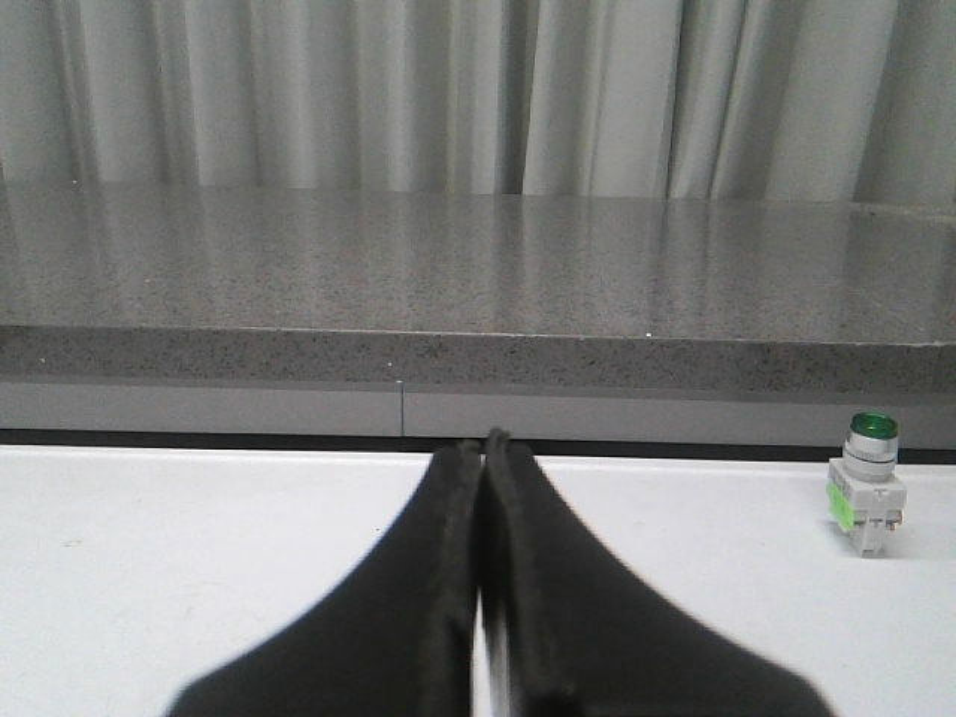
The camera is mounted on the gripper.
1. From the image, estimate how long the green-capped switch really is. I need it in cm. Leave out the unit.
8.5
2. What's the camera's distance to the green-capped switch in cm? Leave out the unit.
42.5
